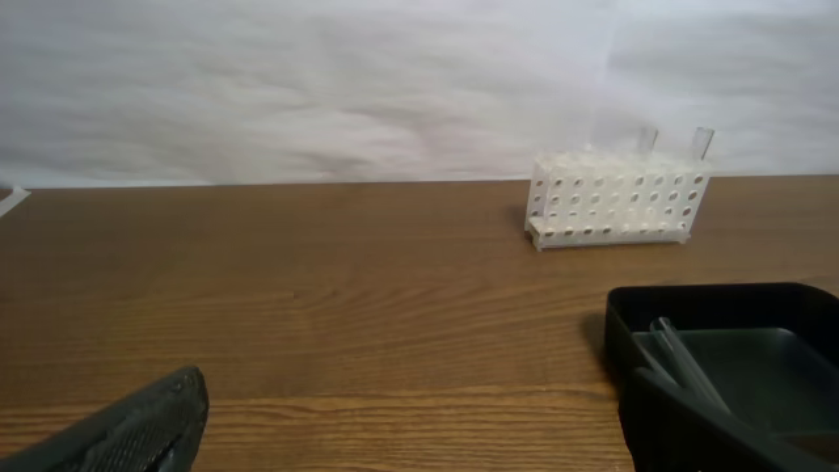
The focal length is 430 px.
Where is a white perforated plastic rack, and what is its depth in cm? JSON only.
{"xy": [610, 197], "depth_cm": 44.5}
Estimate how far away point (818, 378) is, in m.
0.31
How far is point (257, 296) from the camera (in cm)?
40.3
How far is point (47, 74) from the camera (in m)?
0.54
